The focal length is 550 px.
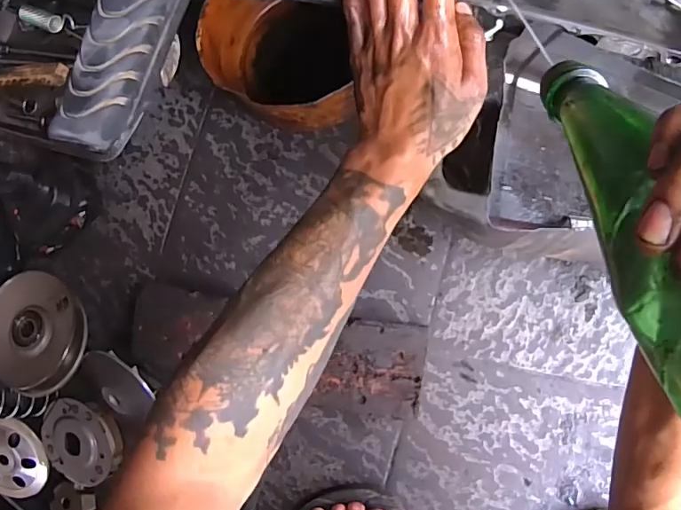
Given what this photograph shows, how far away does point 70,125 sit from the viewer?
15.8 cm

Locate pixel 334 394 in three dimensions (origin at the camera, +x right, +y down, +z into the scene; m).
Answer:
(-0.009, 0.132, 0.510)

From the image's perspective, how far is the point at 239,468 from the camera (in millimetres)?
275

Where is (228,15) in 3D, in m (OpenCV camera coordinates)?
(-0.125, -0.248, 0.535)

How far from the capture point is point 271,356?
0.28m

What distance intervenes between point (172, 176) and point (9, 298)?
243 mm

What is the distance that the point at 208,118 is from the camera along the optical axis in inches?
23.44

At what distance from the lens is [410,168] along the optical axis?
32.9 cm

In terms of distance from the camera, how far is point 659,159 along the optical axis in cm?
14.3

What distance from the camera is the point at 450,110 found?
31.7cm

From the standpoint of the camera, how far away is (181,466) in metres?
0.25

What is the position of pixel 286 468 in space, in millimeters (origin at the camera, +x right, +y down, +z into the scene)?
(-62, 225, 543)

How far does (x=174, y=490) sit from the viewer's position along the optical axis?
24.2 centimetres
